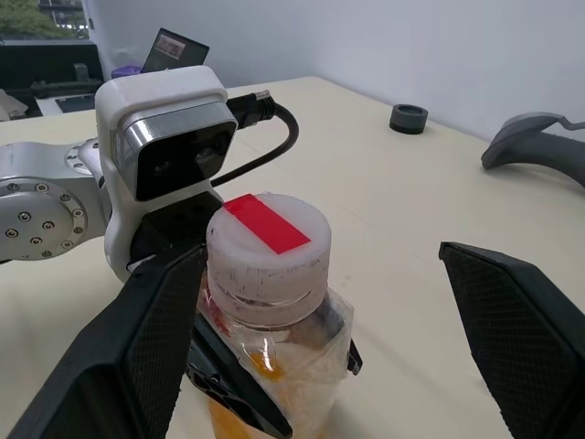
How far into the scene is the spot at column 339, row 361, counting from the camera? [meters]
0.126 m

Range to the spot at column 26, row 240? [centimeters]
20.4 cm

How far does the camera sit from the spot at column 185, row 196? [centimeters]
17.7 cm

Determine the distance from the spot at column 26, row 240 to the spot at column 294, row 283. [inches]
7.1 in

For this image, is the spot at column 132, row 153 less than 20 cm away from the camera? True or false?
true

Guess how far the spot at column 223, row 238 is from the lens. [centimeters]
10.8 cm

